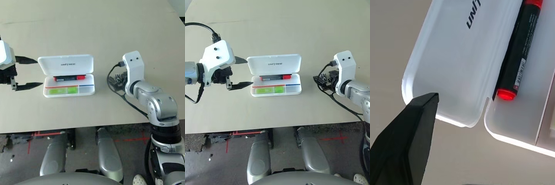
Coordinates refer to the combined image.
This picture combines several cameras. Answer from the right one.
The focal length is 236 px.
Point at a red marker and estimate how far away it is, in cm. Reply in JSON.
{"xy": [520, 42], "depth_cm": 21.7}
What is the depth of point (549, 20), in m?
0.226
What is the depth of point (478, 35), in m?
0.192
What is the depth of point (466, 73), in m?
0.185
